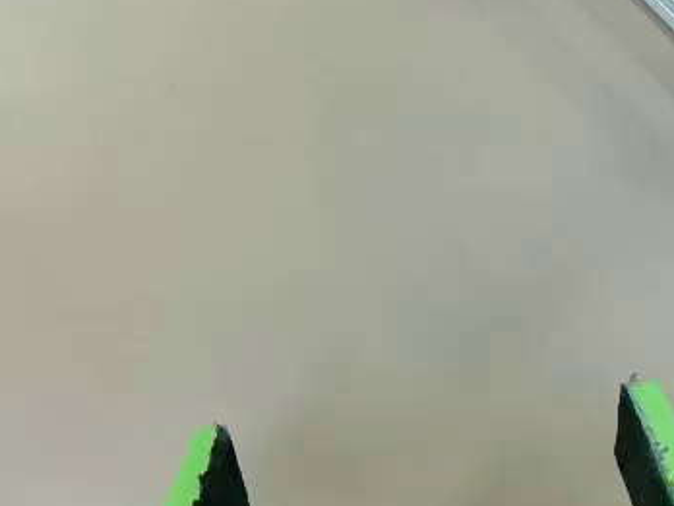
Estimate the camera's range to pixel 353,462. Report lengths in mm. Return JSON.
Answer:
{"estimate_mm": 250}
Pixel 585,404 or pixel 138,152: which one is nearer the camera? Return JSON.
Answer:
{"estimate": "pixel 585,404"}
From where this photo was taken, how far away is pixel 208,142? Report lengths in mm. Return JSON.
Answer:
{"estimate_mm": 271}
